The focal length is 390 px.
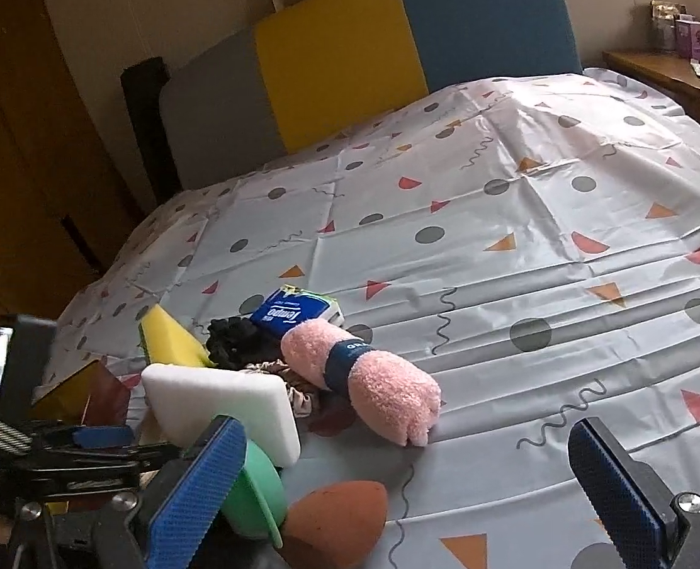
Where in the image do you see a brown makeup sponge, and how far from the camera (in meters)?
(334, 527), 0.160 meters

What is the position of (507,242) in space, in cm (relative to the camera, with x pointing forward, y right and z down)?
(33.7, 14.5, -4.1)

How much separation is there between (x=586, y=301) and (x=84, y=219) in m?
1.518

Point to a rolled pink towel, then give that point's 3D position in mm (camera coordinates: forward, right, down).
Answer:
(365, 375), at (226, 9, 54)

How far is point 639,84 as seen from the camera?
538 mm

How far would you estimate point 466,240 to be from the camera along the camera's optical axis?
361mm

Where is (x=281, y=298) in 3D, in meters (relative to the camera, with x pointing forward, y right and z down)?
(0.350, -0.063, 0.012)

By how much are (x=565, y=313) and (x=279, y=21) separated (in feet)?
3.126

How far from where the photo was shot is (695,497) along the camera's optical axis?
0.157 ft

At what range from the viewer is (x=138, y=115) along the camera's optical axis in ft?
3.462

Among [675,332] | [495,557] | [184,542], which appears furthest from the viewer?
[675,332]

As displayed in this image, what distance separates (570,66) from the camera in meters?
0.684

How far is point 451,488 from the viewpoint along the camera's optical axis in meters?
0.194

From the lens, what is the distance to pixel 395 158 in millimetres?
560

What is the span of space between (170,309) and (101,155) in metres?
1.274

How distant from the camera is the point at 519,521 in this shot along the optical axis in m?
0.163

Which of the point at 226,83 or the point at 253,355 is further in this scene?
the point at 226,83

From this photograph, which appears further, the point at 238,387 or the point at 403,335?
the point at 403,335

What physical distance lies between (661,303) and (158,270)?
67.4 cm
